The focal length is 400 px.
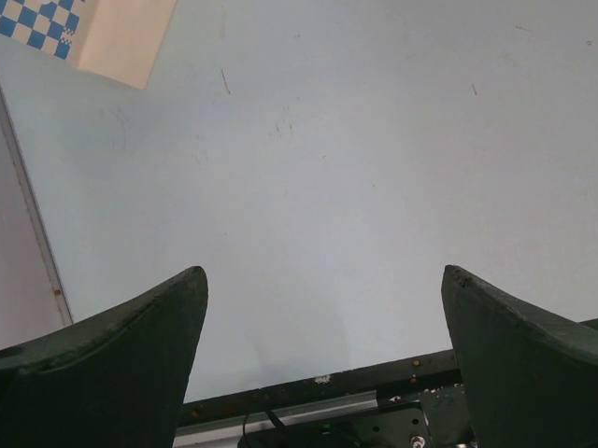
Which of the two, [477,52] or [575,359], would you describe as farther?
[477,52]

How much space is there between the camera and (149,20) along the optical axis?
0.401 meters

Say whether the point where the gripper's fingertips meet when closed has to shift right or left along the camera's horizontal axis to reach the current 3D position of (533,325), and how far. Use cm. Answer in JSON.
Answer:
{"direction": "right", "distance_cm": 4.2}

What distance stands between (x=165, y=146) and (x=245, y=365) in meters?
0.245

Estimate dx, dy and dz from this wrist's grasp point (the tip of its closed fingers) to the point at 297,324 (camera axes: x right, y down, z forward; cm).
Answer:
(-1.0, 8.5, 26.7)

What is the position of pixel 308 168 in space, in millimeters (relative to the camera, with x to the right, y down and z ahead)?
(10, -55, 398)

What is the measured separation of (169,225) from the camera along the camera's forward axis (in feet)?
1.421

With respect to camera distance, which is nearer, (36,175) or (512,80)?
(512,80)

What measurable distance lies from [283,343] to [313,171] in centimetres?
18.1

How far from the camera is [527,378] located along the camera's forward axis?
3.23 inches

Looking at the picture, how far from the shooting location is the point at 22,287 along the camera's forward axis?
482 mm

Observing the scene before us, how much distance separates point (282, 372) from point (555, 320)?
37.0 centimetres

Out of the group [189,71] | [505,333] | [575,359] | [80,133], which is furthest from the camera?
[80,133]

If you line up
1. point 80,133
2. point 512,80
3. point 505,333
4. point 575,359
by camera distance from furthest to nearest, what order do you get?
point 80,133
point 512,80
point 505,333
point 575,359

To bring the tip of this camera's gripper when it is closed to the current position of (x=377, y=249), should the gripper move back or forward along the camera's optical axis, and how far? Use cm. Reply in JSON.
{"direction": "forward", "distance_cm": 24.3}

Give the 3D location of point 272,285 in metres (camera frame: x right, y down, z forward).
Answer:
(-0.027, 0.063, 0.417)

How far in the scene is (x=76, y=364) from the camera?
0.075 meters

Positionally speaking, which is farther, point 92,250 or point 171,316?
point 92,250

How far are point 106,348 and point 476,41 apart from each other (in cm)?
39.1

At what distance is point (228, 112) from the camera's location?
40.9 cm

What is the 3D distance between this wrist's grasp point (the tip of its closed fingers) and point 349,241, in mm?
251

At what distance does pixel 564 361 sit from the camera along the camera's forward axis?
6.9 centimetres

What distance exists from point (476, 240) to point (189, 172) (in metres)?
0.296

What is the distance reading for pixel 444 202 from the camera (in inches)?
14.76

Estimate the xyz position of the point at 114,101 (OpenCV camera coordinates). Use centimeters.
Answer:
(-19.2, -12.9, 43.3)

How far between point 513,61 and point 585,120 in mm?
85

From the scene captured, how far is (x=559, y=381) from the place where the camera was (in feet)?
0.232
